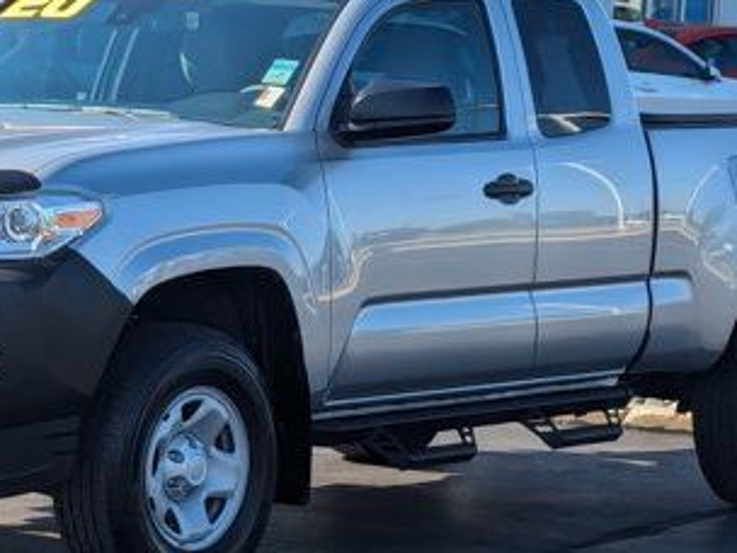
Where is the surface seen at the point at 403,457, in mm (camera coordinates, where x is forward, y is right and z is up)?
(9178, 118, -608)

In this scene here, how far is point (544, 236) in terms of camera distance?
934 cm

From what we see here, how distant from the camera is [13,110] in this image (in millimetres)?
8839

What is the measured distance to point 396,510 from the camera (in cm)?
1014

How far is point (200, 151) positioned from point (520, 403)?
1.82 meters

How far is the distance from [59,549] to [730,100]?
3.51 meters

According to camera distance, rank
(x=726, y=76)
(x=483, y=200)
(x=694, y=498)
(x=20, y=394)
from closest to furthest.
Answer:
(x=20, y=394)
(x=483, y=200)
(x=694, y=498)
(x=726, y=76)

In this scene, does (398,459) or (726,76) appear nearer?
(398,459)

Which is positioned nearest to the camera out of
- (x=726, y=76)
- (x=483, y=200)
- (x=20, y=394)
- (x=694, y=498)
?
(x=20, y=394)

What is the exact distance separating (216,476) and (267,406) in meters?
0.28

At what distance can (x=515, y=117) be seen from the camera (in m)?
9.42

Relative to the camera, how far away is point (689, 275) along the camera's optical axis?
998 cm

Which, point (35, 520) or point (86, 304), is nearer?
point (86, 304)

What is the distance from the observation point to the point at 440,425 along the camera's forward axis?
919 cm

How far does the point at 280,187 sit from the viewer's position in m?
8.37

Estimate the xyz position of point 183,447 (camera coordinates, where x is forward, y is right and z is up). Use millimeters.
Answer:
(8153, -556, -513)

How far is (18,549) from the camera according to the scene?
891 cm

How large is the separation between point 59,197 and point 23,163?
19cm

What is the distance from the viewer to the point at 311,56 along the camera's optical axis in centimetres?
886

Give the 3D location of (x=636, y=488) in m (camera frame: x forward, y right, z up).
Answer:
(11.01, 1.08, -0.85)

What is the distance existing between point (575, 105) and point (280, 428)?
1.81 m

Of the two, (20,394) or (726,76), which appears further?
(726,76)

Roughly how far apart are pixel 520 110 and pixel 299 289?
141cm
